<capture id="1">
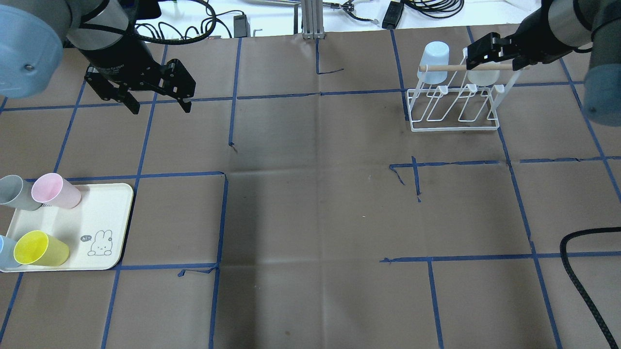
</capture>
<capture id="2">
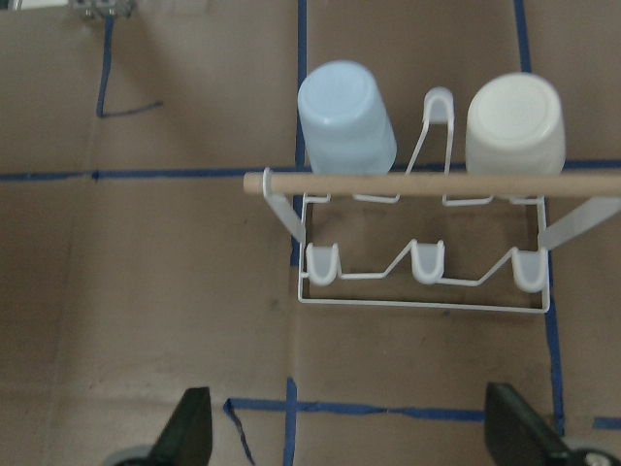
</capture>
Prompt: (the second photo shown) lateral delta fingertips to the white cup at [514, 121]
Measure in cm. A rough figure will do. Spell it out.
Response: Right: twelve centimetres.

